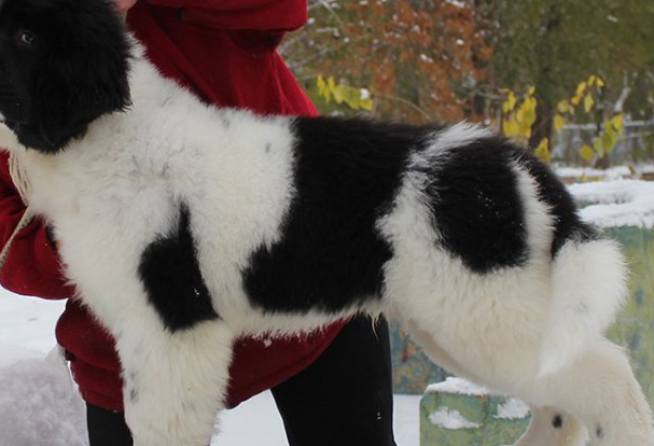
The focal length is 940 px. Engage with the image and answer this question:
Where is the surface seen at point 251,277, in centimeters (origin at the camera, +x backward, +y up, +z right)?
(-232, -13, -19)

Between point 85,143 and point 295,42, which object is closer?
point 85,143

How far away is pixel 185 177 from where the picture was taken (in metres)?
2.30

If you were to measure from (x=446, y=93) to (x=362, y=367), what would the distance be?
1412cm

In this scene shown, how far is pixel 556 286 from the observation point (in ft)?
7.23

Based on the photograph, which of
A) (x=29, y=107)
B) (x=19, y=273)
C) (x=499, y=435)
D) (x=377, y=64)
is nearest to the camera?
(x=29, y=107)

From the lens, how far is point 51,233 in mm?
2583

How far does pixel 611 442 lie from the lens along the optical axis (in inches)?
87.6

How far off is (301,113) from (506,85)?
2285 centimetres

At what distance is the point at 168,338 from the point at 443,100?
1482 centimetres

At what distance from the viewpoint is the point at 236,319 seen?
239 centimetres

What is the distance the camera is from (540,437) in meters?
2.64

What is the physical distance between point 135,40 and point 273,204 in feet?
1.95

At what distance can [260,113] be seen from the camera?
2.65 meters

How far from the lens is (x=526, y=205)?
230cm

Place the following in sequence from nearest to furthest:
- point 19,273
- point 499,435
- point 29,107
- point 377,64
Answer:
point 29,107, point 19,273, point 499,435, point 377,64

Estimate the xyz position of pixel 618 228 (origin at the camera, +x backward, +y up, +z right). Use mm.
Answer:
(-5288, -34, 1618)

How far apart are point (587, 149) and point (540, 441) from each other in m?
7.39

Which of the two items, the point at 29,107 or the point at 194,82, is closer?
the point at 29,107

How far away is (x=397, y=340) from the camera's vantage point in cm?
663

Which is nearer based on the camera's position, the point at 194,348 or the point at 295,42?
the point at 194,348

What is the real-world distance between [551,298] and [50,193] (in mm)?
1278

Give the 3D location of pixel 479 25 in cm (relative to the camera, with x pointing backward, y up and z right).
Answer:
(-2188, 454, 351)
